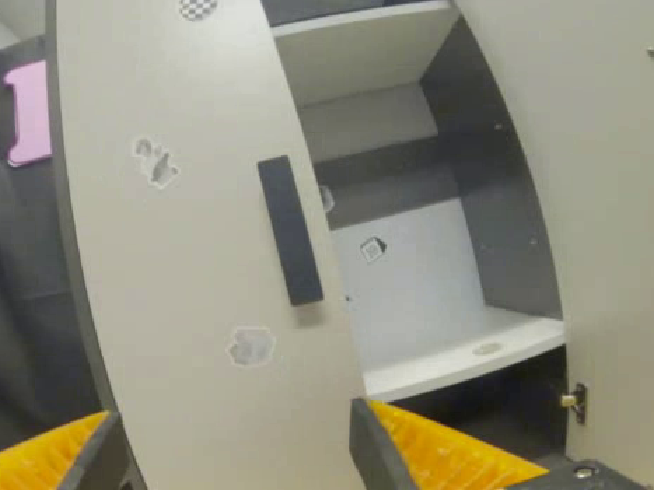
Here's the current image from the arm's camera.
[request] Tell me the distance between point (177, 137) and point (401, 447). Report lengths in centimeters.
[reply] 40.5 cm or so.
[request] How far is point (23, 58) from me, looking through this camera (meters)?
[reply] 0.941 m, roughly.
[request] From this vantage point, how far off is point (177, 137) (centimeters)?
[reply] About 43.1 cm.
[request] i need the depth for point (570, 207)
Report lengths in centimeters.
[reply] Looks like 40.3 cm.
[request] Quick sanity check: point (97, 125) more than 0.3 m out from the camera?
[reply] Yes.
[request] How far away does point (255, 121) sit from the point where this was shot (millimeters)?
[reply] About 435 mm.
